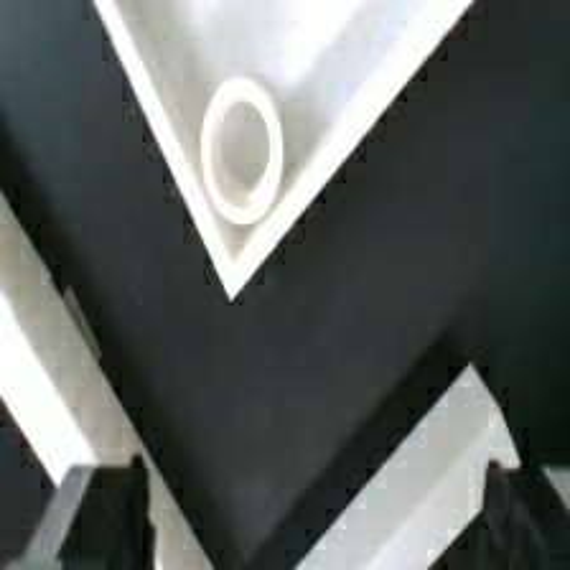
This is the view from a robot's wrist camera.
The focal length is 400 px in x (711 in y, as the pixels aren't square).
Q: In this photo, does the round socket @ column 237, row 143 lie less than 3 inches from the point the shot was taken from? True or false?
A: false
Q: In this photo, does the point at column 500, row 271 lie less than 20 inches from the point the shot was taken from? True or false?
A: true
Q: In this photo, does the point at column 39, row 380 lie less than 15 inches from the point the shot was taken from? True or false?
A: true
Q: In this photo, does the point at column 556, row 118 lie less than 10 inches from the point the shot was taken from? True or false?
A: true
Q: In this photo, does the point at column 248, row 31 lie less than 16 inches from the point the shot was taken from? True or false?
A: true
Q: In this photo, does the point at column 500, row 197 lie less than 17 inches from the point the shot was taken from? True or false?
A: true
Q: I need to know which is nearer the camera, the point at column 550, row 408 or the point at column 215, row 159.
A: the point at column 215, row 159
